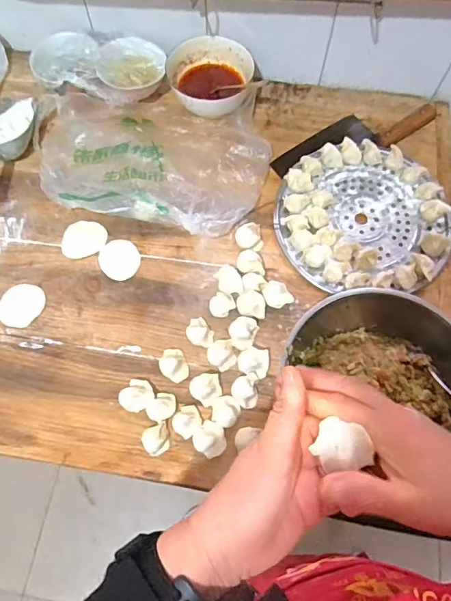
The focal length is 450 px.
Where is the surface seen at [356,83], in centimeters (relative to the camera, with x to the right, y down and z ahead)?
(23.6, -39.2, 81.8)

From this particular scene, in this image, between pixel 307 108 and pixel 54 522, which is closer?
pixel 307 108

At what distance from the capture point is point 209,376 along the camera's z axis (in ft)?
1.929

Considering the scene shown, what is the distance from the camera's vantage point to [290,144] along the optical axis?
76.8 centimetres

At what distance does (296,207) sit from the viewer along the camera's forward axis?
69.8 centimetres

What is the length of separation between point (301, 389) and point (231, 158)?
1.703 ft

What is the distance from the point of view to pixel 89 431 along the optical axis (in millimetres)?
577

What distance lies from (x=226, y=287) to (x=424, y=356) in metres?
0.272

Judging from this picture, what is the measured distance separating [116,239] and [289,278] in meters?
0.268

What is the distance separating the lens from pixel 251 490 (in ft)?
0.893

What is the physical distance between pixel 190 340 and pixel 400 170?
42.4cm

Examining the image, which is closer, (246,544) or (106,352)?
(246,544)

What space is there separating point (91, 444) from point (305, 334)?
0.315 meters

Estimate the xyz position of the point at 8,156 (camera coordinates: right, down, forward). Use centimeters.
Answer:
(-34.7, -23.1, 72.5)

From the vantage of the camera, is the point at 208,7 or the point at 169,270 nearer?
the point at 169,270

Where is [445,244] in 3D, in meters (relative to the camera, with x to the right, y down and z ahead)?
(0.320, -0.082, 0.658)

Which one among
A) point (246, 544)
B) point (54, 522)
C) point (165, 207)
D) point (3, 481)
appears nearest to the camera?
point (246, 544)

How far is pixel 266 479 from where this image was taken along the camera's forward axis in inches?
10.59

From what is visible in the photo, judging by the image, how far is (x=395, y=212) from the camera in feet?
2.305

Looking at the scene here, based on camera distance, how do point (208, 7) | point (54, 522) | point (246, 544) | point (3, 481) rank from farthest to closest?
point (3, 481) → point (54, 522) → point (208, 7) → point (246, 544)

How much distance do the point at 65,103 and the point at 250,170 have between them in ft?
1.036

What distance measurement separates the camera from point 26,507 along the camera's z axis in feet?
5.116

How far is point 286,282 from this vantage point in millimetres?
666
